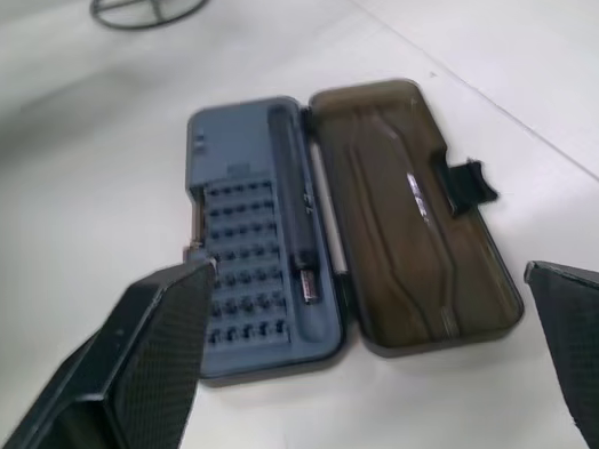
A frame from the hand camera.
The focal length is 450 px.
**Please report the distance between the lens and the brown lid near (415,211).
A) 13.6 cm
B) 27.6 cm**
B)

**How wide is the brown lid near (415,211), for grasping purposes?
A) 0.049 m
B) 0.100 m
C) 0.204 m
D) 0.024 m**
B)

